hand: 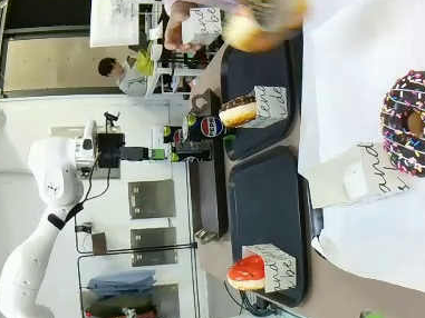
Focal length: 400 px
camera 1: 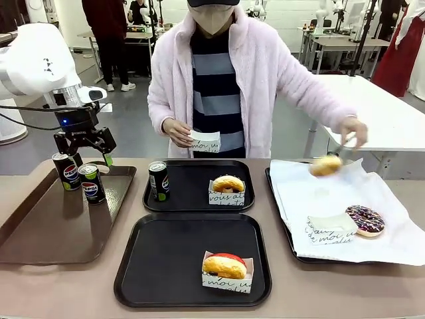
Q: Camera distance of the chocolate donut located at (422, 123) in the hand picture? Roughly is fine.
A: 305 millimeters
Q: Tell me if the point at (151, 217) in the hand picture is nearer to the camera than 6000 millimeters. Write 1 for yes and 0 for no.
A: 1
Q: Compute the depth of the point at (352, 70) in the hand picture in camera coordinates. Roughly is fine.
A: 447 millimeters
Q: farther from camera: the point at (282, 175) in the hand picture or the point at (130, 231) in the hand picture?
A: the point at (130, 231) in the hand picture
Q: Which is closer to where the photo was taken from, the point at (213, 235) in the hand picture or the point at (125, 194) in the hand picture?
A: the point at (213, 235) in the hand picture
